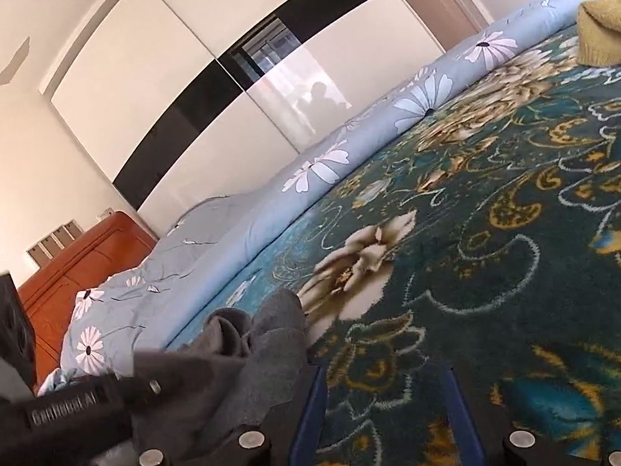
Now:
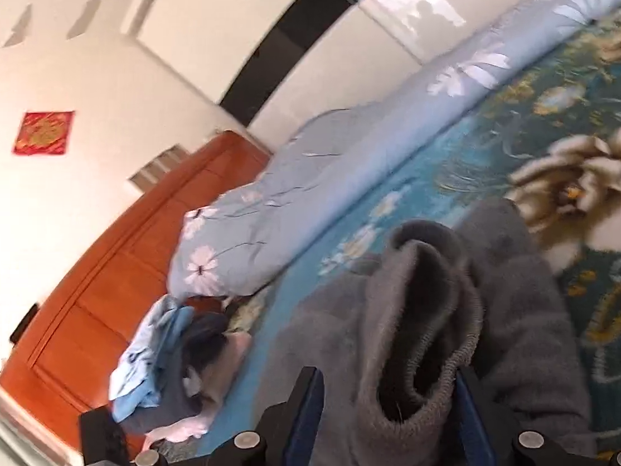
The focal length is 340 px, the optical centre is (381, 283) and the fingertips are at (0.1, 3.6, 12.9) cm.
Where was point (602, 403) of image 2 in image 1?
[325, 429]
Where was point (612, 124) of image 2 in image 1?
[393, 213]
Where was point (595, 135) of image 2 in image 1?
[377, 225]
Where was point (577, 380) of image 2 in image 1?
[298, 410]
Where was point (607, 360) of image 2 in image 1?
[331, 399]
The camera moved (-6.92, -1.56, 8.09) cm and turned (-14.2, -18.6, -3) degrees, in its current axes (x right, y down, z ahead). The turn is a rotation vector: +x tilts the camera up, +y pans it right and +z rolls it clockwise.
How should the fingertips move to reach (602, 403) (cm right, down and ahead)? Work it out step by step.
In image 1: (325, 429)
Lens distortion: too large to triangulate
Depth by eye ≈ 11.5 cm
Right of the camera ≈ 9.4 cm
Down from the camera ≈ 5.1 cm
Offset = (right, down, depth) - fingertips = (9.4, 5.1, 11.5) - (0.1, 3.6, 12.9) = (9.3, 1.5, -1.4) cm
Between the fingers? no
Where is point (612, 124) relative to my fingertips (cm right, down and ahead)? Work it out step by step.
In image 1: (393, 213)
Lens distortion: too large to triangulate
Depth by eye ≈ 21.1 cm
Right of the camera ≈ 19.2 cm
Down from the camera ≈ -13.2 cm
Offset = (right, down, depth) - fingertips = (19.2, -13.2, 21.1) - (0.1, 3.6, 12.9) = (19.1, -16.8, 8.2) cm
Between the fingers? no
